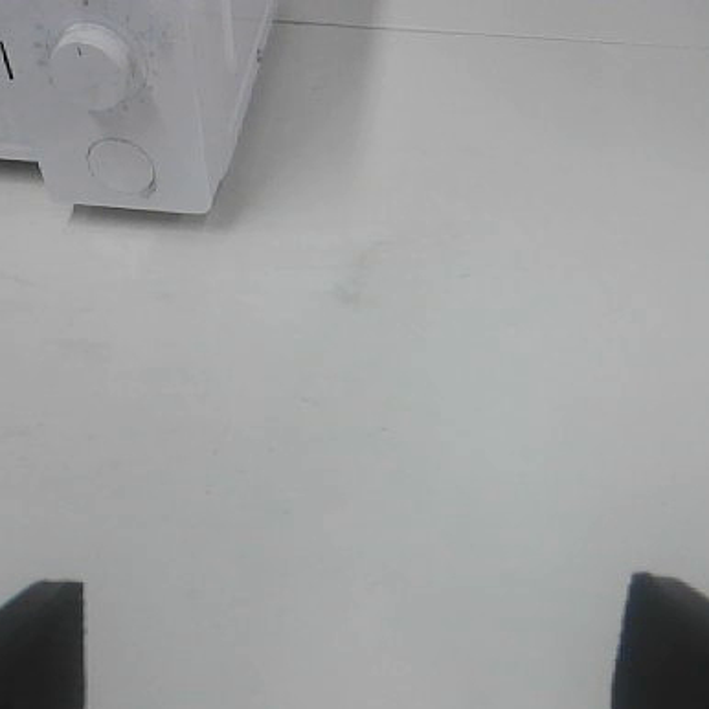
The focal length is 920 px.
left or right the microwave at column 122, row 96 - left
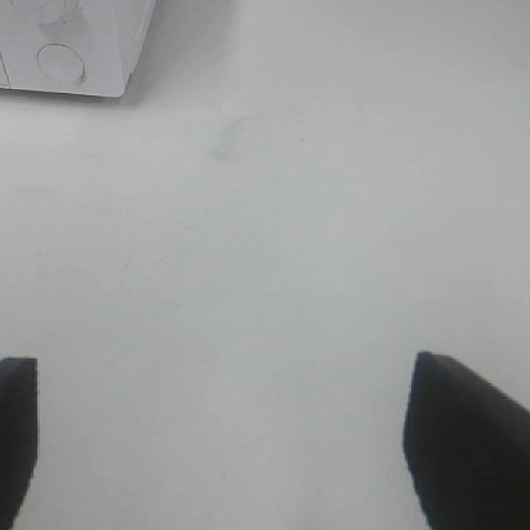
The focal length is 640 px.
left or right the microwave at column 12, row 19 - left
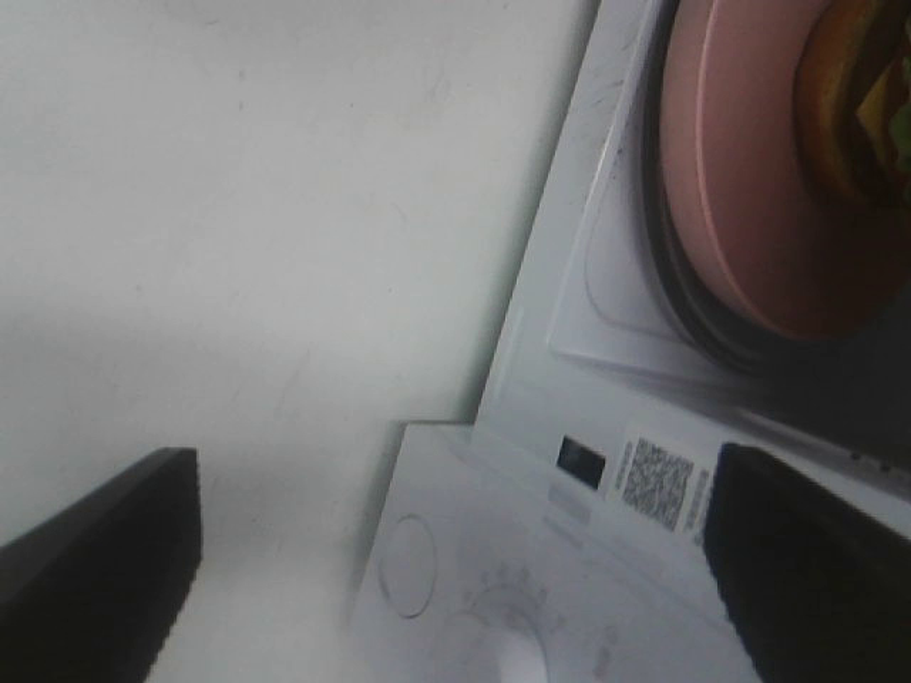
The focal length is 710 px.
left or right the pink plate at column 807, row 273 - right
